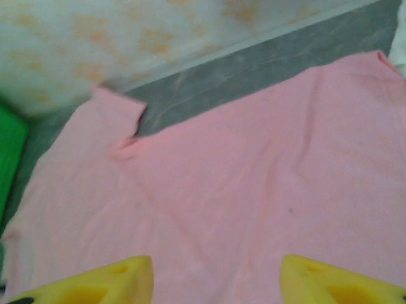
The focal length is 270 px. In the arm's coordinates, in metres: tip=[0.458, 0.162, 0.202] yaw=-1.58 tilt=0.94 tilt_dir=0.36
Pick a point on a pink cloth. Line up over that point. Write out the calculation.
Pink cloth: at (256, 175)
Where the gripper would land: (305, 274)
Offset right in the picture ≈ -0.041 m
Offset up in the picture ≈ 0.104 m
Picture right, in the arm's axes = (cos(yaw), sin(yaw)) = (cos(-1.58), sin(-1.58)) = (-0.009, -1.000)
Picture up, in the arm's axes = (-sin(yaw), cos(yaw)) = (1.000, -0.009)
Move = offset right × picture right + offset up × picture up = -0.041 × (-0.009, -1.000) + 0.104 × (1.000, -0.009) = (0.104, 0.040) m
Target = tip + move = (0.458, 0.162) + (0.104, 0.040) = (0.562, 0.202) m
Length of the move = √(0.104² + 0.040²) = 0.111 m
Already lined up (within 0.02 m)? 0.111 ≥ 0.02, so no
